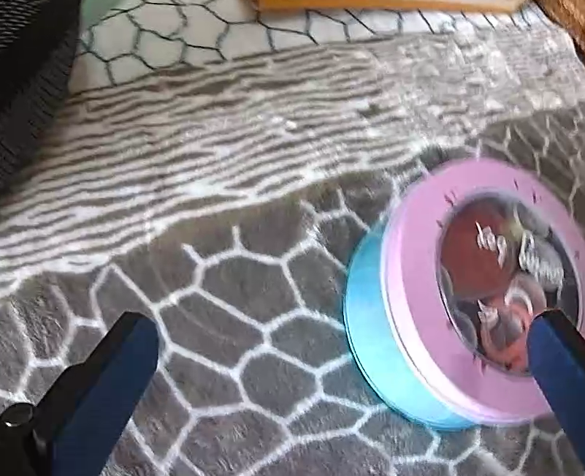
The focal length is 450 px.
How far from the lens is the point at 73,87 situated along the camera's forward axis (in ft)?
0.637

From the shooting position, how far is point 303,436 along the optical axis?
16.2 centimetres

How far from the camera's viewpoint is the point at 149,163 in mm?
191

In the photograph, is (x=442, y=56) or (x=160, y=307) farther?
(x=442, y=56)

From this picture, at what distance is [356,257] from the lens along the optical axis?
0.187m

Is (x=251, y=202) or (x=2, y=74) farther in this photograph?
(x=251, y=202)

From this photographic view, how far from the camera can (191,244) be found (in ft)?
0.597

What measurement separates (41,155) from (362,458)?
0.607 ft

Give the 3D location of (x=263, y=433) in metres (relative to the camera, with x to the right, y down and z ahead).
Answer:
(-0.012, 0.074, 0.159)

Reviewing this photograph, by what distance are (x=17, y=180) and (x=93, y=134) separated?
0.041 meters

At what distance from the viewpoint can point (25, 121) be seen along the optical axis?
0.145 meters

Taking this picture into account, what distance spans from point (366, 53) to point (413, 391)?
20.1 centimetres

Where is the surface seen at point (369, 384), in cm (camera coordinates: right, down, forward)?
(3.0, 6.1, 17.7)

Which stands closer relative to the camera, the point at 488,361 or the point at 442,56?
the point at 488,361

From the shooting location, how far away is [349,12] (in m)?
0.273

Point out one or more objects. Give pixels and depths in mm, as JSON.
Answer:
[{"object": "round tin", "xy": [417, 319], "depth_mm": 142}, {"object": "grey patterned tablecloth", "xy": [234, 174], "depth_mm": 201}]

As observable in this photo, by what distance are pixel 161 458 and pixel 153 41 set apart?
0.200 metres

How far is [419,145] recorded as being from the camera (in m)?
0.239
